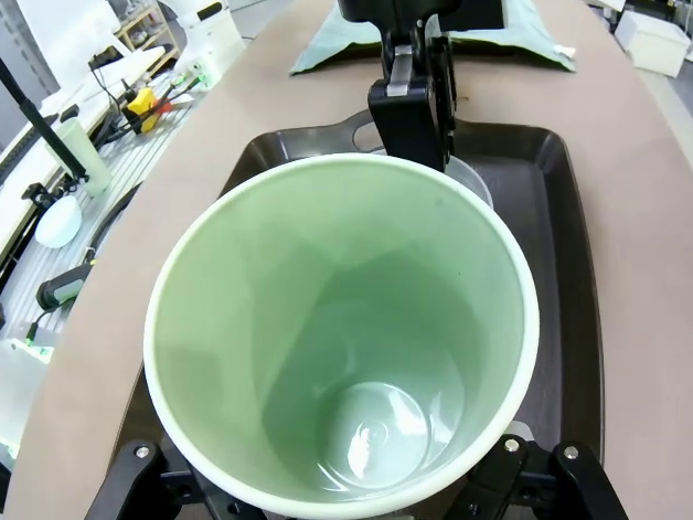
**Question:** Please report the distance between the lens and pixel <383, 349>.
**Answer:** 16.5 cm

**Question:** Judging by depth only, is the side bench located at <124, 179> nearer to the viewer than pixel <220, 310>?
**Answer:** No

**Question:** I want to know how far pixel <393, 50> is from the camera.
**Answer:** 18.1 cm

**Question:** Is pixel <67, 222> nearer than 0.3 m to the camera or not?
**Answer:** No

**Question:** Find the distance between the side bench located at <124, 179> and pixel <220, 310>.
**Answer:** 75.2 cm

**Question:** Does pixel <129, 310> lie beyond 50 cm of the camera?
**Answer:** No

